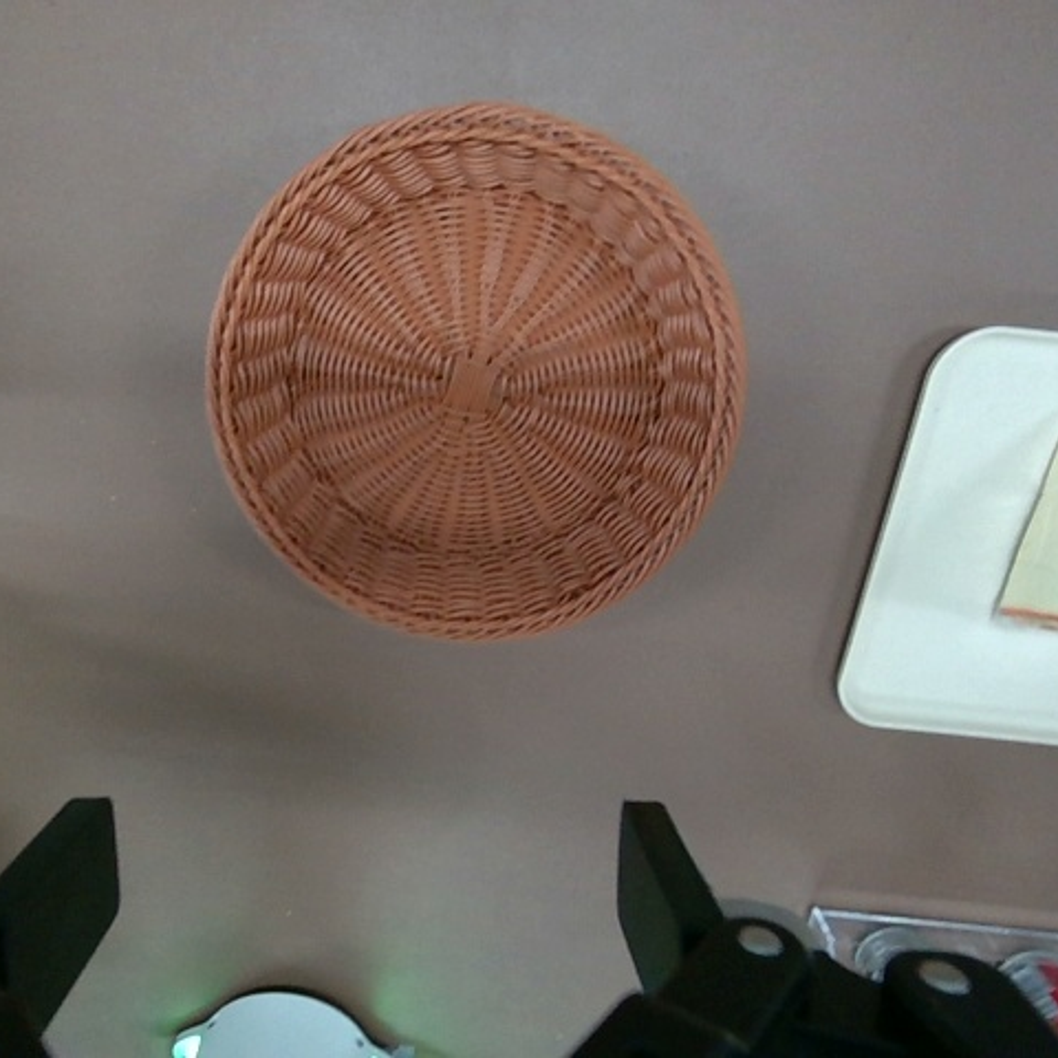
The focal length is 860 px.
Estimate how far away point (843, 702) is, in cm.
56.7
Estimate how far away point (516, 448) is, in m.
0.519
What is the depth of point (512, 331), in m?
0.495
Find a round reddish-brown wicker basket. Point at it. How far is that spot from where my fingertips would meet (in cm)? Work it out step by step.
Where the fingertips would meet: at (374, 814), depth ≈ 16.3 cm
Round reddish-brown wicker basket: at (479, 362), depth ≈ 50.4 cm
Forward = object depth - fingertip depth = 50.4 - 16.3 = 34.1 cm
Right of the fingertips ≈ 3.7 cm
Down from the fingertips ≈ -15.7 cm
Total distance = √(forward² + right² + down²) = √(34.1² + 3.7² + (-15.7)²) = 37.7 cm
